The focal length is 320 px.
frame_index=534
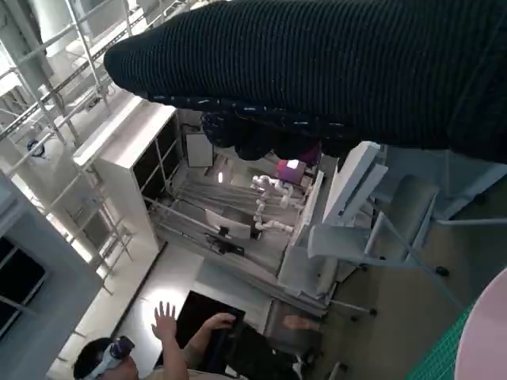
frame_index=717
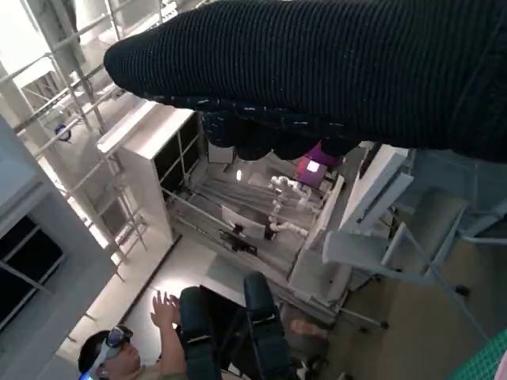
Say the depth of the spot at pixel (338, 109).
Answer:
Approx. 0.2 ft
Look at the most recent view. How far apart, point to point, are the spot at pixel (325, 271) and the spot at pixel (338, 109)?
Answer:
Approx. 8.6 ft
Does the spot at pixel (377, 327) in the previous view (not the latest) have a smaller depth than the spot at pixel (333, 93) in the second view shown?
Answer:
No
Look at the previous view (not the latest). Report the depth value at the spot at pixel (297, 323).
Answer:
Approx. 13.4 ft
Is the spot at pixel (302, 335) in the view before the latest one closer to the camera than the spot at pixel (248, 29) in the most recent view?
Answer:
No
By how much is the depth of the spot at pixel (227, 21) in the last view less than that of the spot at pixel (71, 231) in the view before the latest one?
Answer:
10.4 ft
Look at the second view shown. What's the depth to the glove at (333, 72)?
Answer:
Approx. 0.2 ft
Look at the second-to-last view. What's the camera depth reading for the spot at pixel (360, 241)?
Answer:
Approx. 5.1 ft
